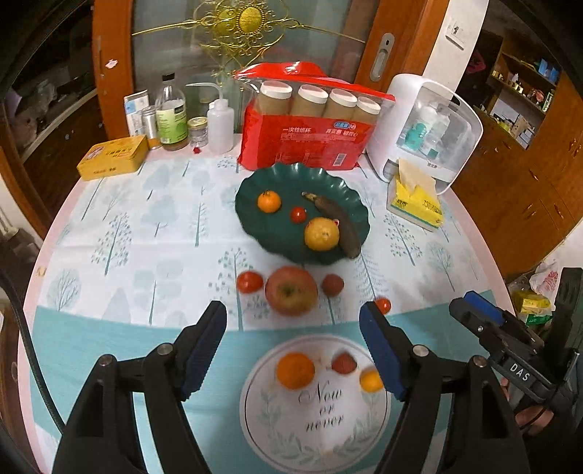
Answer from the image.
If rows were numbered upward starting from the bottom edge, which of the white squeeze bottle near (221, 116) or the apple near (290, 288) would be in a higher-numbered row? The white squeeze bottle
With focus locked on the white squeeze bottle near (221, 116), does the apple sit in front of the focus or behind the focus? In front of the focus
